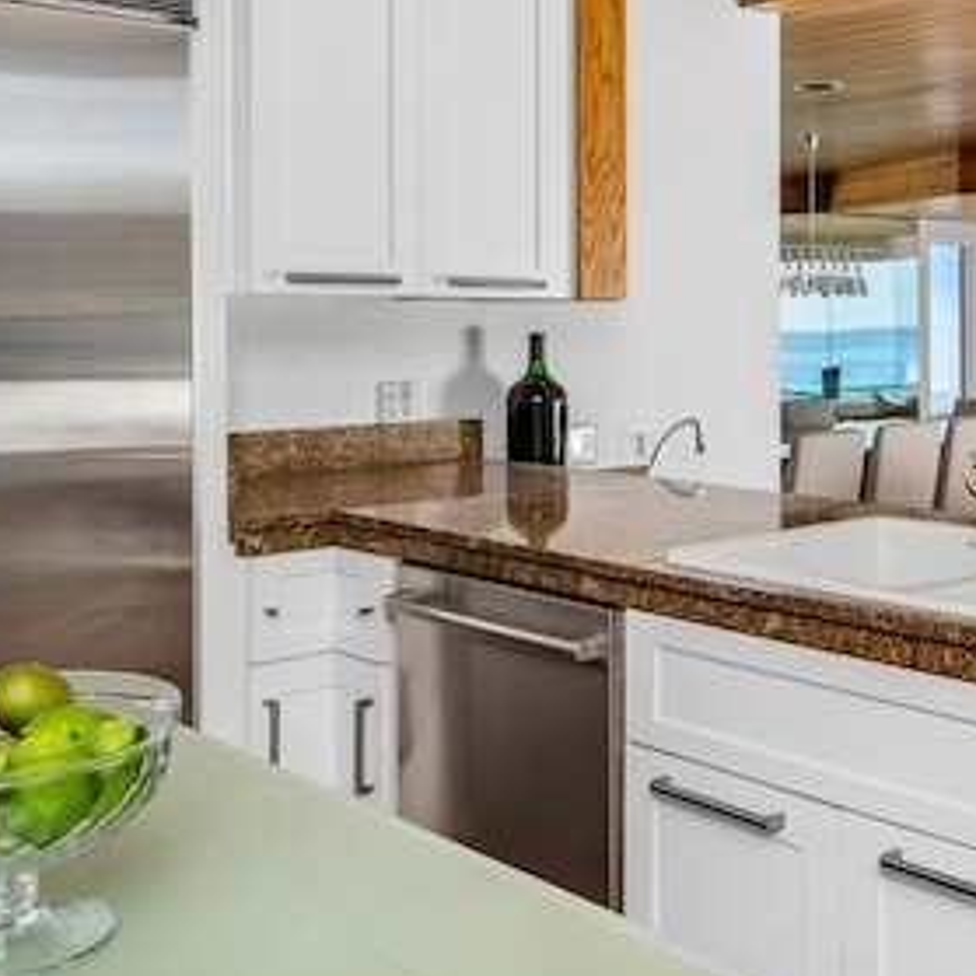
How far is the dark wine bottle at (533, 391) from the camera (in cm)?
337.7
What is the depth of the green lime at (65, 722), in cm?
91.3
